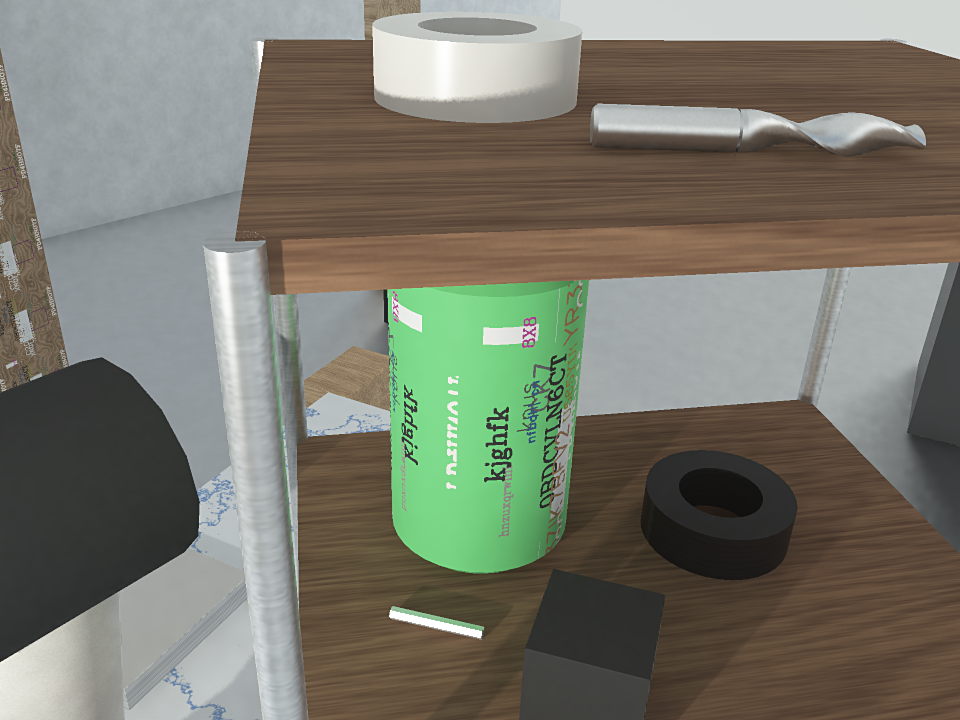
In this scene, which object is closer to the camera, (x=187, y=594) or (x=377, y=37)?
(x=377, y=37)

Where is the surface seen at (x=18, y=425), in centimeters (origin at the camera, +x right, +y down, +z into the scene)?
(-14.7, 2.1, 28.4)

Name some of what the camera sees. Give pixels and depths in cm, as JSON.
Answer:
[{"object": "jar", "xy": [484, 419], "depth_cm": 29.0}]

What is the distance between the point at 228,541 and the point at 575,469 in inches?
22.79

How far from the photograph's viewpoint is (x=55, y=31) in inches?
123.44

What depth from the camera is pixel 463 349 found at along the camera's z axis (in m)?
0.28

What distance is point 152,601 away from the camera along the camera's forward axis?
0.77 metres

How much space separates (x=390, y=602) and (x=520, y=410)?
0.09 metres

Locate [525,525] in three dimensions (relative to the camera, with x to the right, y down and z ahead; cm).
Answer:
(1.6, 5.9, 31.6)

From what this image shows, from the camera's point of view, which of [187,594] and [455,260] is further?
[187,594]

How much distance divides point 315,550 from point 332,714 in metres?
0.08

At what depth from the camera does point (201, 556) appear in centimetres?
81.9

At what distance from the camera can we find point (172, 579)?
0.79 m

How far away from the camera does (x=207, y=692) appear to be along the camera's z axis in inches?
28.10

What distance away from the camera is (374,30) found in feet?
0.76

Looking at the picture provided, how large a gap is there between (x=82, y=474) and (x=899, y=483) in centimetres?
218.5

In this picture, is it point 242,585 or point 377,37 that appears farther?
point 242,585

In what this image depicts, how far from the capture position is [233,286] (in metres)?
0.15
